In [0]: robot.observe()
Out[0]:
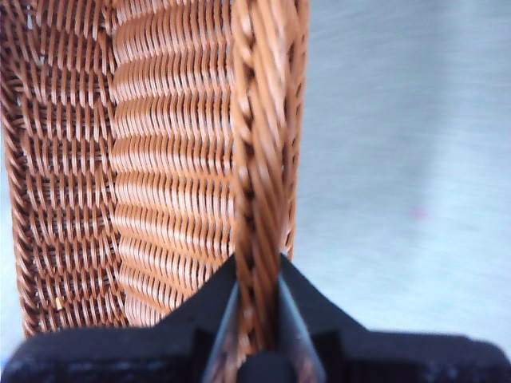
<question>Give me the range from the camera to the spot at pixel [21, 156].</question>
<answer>The spot at pixel [21, 156] sits 227 millimeters from the camera.</answer>
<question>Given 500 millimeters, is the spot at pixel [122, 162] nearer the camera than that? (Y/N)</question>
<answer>Y</answer>
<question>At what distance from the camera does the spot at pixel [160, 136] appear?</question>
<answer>In camera coordinates, the spot at pixel [160, 136] has a depth of 217 millimeters.</answer>
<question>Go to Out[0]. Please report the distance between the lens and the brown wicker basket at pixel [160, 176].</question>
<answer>Judging by eye, the brown wicker basket at pixel [160, 176] is 218 millimeters from the camera.</answer>
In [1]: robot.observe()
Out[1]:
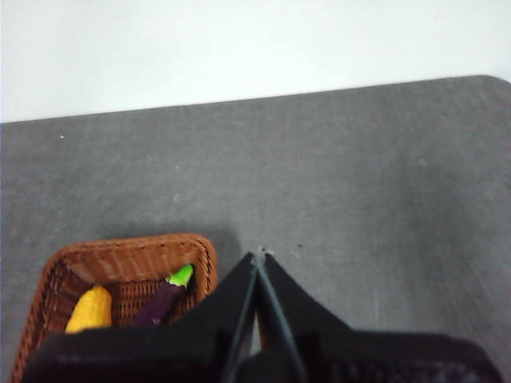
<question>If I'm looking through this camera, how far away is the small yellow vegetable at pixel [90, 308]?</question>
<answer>The small yellow vegetable at pixel [90, 308] has a depth from the camera of 388 millimeters.</answer>
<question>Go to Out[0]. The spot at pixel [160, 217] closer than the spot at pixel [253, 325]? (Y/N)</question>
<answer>N</answer>
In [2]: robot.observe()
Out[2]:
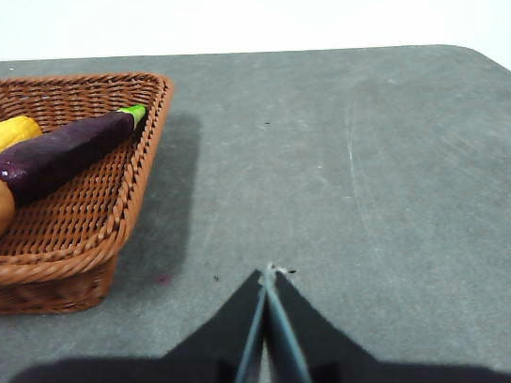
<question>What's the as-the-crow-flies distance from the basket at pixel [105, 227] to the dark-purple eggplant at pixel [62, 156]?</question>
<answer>The 3D distance between the basket at pixel [105, 227] and the dark-purple eggplant at pixel [62, 156] comes to 136 millimeters.</answer>
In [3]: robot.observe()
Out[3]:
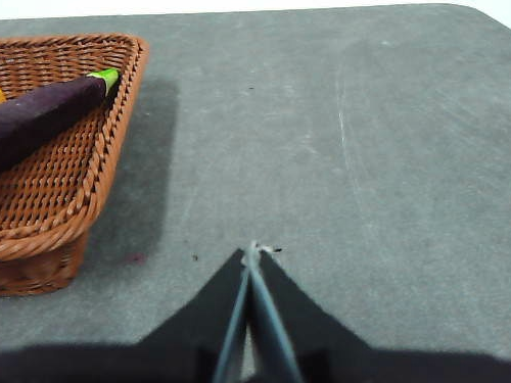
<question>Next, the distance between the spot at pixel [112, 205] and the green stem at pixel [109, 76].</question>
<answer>The real-world distance between the spot at pixel [112, 205] and the green stem at pixel [109, 76] is approximately 148 millimeters.</answer>
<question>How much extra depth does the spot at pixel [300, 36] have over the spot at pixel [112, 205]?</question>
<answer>How much farther the spot at pixel [300, 36] is than the spot at pixel [112, 205] from the camera: 277 millimeters.</answer>
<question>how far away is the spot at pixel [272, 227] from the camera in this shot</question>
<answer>Measured from the camera, the spot at pixel [272, 227] is 315 millimeters away.</answer>
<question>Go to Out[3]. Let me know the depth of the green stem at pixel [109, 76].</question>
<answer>From where the picture was taken, the green stem at pixel [109, 76] is about 419 millimeters away.</answer>
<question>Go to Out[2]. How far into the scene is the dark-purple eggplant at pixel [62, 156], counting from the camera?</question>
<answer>The dark-purple eggplant at pixel [62, 156] has a depth from the camera of 344 millimeters.</answer>
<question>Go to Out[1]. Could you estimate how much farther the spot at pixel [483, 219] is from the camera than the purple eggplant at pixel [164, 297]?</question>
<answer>Subtracting the depth of the purple eggplant at pixel [164, 297] from that of the spot at pixel [483, 219] gives 68 millimeters.</answer>
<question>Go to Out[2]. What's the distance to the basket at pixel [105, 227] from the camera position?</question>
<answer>Looking through the camera, the basket at pixel [105, 227] is about 237 millimeters away.</answer>
